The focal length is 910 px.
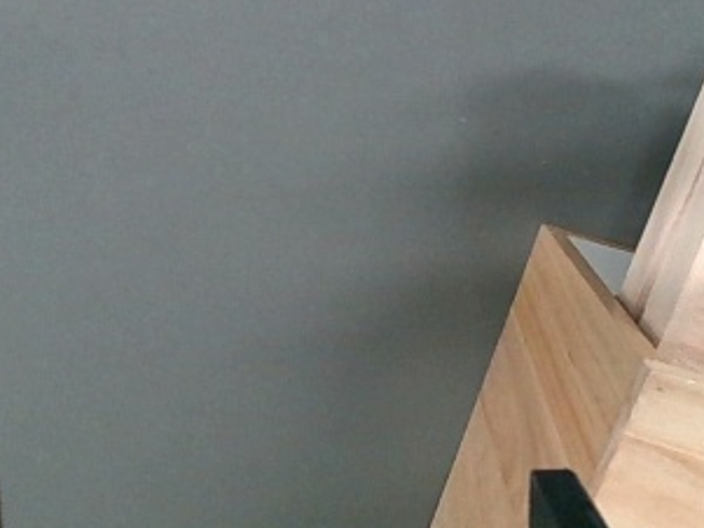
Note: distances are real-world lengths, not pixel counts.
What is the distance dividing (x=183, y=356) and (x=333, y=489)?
14.2 cm

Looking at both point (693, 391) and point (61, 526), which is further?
point (61, 526)

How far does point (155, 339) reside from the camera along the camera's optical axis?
60.3 centimetres

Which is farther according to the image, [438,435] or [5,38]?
[438,435]

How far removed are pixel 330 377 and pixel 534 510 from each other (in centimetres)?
46.7

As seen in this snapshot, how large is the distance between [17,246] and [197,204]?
12.2 centimetres

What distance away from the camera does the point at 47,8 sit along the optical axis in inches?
20.76

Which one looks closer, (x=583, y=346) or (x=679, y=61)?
(x=583, y=346)

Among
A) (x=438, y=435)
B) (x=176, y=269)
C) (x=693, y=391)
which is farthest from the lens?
(x=438, y=435)

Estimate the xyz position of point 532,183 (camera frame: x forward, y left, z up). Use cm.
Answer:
(56.8, -11.2, 5.1)

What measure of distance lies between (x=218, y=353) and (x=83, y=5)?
23.9cm

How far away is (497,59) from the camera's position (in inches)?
21.31

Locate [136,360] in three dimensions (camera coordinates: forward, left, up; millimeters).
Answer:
(609, 144, -64)

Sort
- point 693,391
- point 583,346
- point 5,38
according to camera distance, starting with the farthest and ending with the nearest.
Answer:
1. point 5,38
2. point 583,346
3. point 693,391

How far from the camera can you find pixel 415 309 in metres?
0.597

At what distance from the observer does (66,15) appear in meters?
0.529

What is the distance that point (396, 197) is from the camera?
570mm

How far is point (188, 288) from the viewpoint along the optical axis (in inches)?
23.26

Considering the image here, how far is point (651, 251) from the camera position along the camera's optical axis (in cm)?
44.1

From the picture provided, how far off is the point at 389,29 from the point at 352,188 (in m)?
0.101

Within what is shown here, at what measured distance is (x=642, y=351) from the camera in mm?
394

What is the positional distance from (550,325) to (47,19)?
34.6 cm

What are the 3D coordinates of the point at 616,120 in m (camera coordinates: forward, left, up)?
(0.555, -0.162, 0.088)
